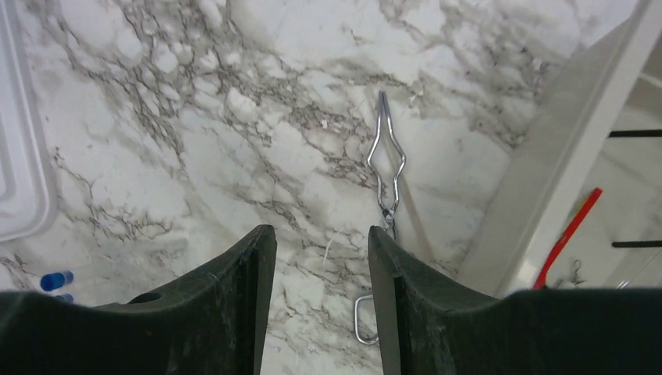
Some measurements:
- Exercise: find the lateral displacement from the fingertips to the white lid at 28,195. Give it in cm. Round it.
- Left: 30 cm.
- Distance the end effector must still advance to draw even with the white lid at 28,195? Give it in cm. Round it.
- 13 cm.
